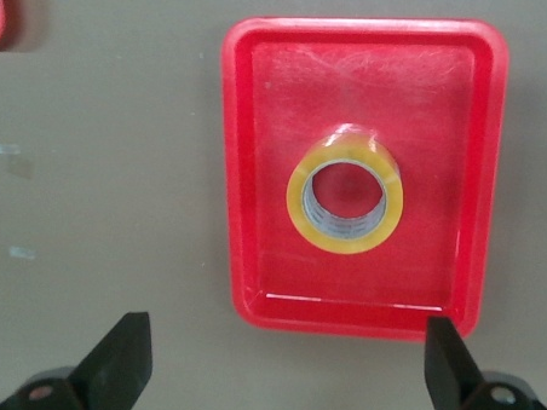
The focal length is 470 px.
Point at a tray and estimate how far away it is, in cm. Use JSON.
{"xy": [263, 108], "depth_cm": 48.4}
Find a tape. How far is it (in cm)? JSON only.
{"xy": [344, 194], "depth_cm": 49.9}
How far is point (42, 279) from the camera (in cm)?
57.8
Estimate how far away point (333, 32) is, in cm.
43.6
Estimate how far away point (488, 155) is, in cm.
44.4
